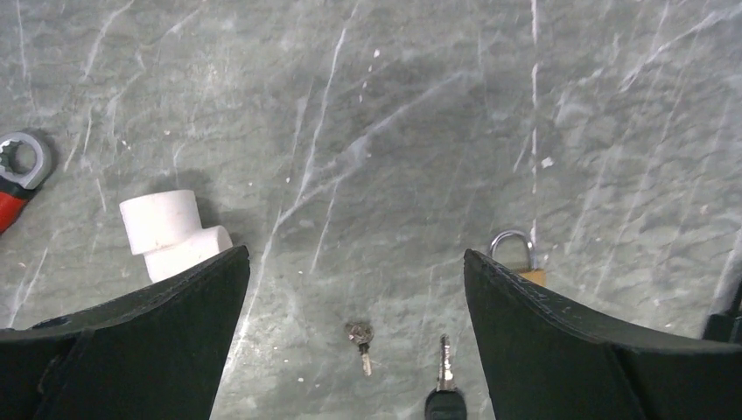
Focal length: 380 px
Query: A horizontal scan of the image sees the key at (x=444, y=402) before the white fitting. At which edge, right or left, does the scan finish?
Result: left
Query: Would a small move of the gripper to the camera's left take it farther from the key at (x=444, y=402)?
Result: yes
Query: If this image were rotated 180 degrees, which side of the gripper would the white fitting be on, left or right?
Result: right
